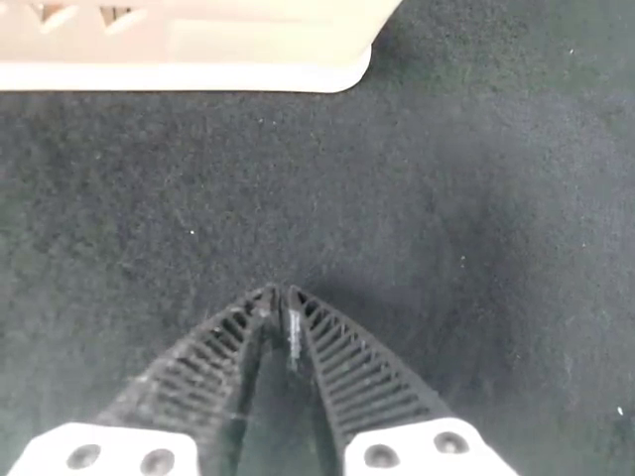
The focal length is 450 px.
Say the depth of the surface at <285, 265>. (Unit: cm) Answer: 15
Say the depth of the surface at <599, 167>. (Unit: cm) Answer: 18
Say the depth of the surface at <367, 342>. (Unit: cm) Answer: 10
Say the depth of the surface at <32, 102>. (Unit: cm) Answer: 13
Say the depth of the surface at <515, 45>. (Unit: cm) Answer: 17
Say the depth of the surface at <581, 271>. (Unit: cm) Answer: 17
